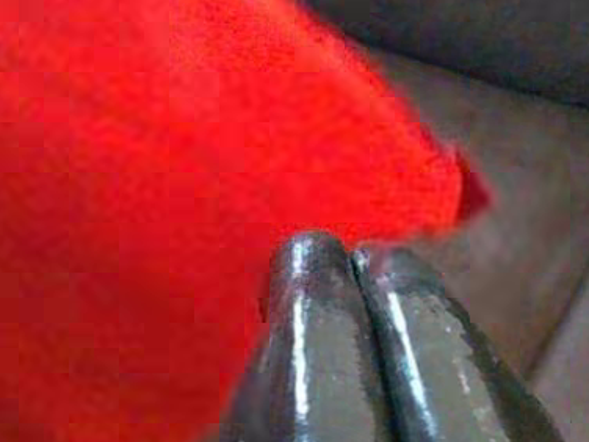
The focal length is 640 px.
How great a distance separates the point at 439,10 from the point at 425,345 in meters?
0.590

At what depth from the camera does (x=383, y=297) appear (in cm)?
7.5

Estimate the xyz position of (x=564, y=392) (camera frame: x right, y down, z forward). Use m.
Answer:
(0.160, 0.102, 0.378)

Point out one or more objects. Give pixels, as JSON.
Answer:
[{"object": "pillow", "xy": [2, 185]}]

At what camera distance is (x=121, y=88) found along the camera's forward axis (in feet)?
0.500

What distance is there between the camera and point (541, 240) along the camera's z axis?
1.493 ft

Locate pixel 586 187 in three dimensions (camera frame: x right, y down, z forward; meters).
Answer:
(0.228, -0.027, 0.502)

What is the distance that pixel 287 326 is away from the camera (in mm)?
64

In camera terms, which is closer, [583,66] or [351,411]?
[351,411]

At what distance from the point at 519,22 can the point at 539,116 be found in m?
0.087

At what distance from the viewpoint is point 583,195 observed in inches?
19.52

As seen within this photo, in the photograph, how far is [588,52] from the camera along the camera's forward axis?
563 millimetres

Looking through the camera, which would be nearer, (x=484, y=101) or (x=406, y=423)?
(x=406, y=423)

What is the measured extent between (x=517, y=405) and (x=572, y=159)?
50.9cm

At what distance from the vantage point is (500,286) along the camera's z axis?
42.6 centimetres

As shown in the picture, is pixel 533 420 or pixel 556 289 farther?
pixel 556 289

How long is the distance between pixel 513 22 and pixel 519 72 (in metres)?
0.045

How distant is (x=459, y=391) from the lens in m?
0.061
